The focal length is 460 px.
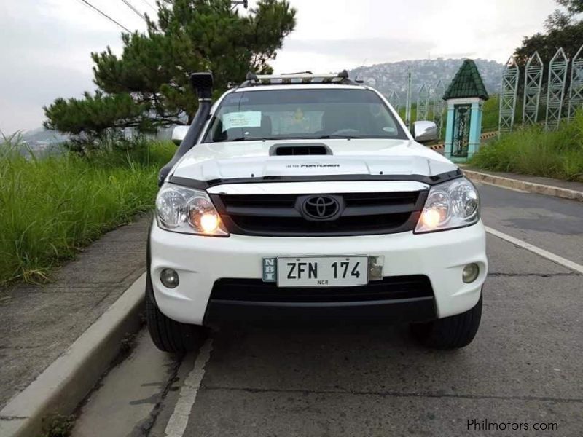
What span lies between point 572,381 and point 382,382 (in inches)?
39.2

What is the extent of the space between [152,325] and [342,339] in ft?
3.85

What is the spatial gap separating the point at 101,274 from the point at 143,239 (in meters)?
1.31

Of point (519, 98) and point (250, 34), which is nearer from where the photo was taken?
point (250, 34)

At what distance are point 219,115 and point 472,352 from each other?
2.47 m

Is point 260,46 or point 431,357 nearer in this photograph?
point 431,357

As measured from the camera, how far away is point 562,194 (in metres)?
8.88

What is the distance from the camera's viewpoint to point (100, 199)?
18.6 ft

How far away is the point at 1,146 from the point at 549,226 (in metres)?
6.78

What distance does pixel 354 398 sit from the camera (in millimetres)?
2326

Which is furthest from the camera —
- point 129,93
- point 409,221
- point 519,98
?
point 519,98

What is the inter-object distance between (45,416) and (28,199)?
9.41 ft

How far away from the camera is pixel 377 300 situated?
2100 mm

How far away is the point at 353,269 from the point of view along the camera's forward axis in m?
2.06

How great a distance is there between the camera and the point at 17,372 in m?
2.37

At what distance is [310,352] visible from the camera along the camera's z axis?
2.79 metres

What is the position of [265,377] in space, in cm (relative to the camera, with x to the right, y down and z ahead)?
(-14, 87, 252)

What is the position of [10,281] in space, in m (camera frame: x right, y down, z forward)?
(-2.23, 0.50, 3.64)

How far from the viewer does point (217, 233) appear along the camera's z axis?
215 cm

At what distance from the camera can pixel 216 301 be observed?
212 centimetres

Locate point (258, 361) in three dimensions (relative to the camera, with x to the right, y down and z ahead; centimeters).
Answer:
(-19, 84, 269)

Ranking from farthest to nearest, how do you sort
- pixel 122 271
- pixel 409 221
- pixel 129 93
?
pixel 129 93 > pixel 122 271 > pixel 409 221

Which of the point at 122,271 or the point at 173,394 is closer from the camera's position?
the point at 173,394
